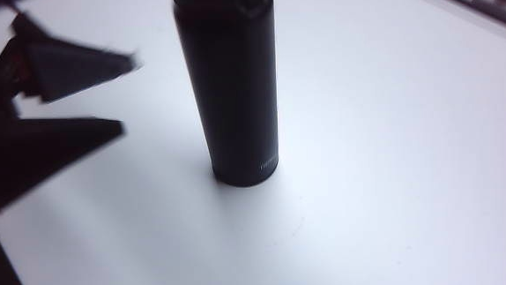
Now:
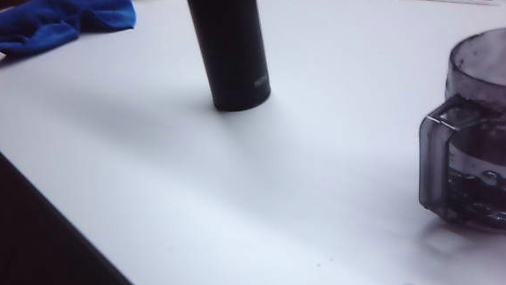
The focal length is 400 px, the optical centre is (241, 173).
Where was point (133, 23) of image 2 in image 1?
out of view
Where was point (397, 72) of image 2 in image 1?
[424, 164]
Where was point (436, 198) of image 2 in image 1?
out of view
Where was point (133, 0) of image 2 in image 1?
out of view
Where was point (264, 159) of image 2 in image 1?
[259, 284]
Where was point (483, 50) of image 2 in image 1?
out of view
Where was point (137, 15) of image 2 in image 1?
out of view
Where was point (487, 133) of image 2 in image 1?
out of view
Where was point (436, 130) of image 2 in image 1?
out of view
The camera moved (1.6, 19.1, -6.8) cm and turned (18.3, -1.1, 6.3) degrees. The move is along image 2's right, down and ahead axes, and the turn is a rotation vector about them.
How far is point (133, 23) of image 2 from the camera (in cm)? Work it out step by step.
In image 1: out of view, so can't triangulate
Depth by eye ≈ 72.9 cm
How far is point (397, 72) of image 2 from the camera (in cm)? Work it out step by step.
In image 1: (424, 164)
Lens distortion: small
Corrected for the turn = (424, 164) rotated by (-18.3, 1.1, -6.3) degrees = (445, 274)
Shift in y = 274 - 72 = 202 px
Pixels from centre = 274 - 173 = 101 px
Depth = (focal length * move down - pixels from centre * move ahead) / shift = (400 * 19.1 - 101 * (-6.8)) / 202 = (7640 - (-686.8)) / 202 = 8326.8 / 202 = 41.2 cm
